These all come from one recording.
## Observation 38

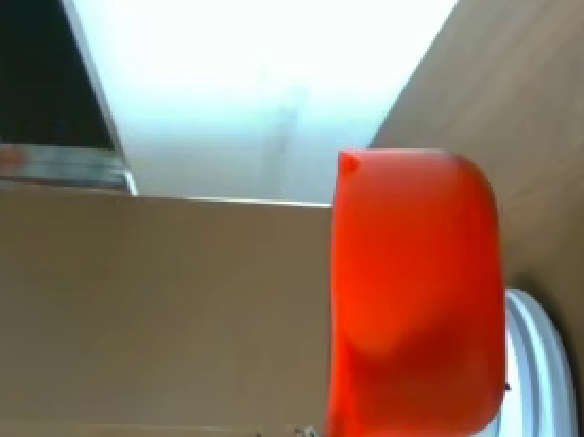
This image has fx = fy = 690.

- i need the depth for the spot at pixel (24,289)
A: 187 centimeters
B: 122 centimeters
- B: 122 centimeters
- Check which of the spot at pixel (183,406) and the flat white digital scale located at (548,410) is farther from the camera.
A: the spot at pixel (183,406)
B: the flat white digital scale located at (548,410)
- A: the spot at pixel (183,406)
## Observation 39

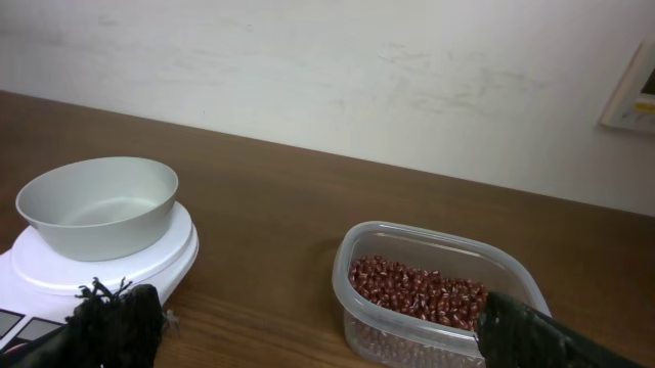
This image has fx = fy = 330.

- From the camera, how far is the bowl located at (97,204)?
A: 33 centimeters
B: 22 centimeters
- A: 33 centimeters
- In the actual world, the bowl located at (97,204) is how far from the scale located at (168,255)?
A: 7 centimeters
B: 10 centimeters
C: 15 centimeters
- B: 10 centimeters
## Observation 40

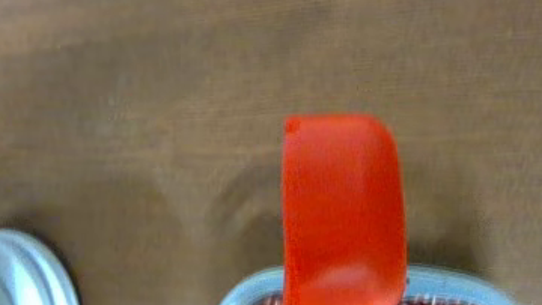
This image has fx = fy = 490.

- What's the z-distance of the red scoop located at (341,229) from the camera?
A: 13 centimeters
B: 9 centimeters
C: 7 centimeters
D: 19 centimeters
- B: 9 centimeters
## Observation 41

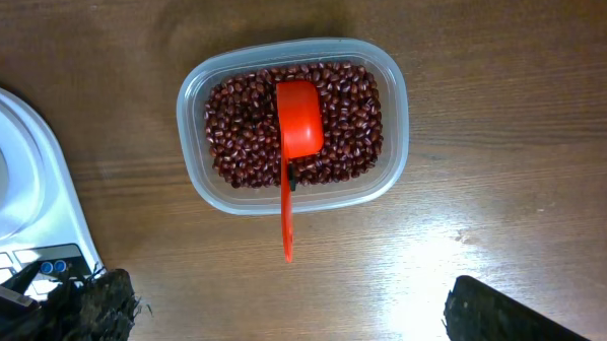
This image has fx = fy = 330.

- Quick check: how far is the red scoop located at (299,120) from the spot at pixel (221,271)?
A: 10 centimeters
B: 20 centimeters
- B: 20 centimeters
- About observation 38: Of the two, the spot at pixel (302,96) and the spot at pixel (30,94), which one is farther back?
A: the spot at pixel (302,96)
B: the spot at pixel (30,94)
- B: the spot at pixel (30,94)
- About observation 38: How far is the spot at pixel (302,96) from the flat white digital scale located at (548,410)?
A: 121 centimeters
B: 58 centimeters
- B: 58 centimeters
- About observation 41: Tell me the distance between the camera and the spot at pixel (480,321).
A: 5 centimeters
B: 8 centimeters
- B: 8 centimeters
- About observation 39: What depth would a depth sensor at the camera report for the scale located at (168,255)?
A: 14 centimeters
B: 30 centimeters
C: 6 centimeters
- B: 30 centimeters
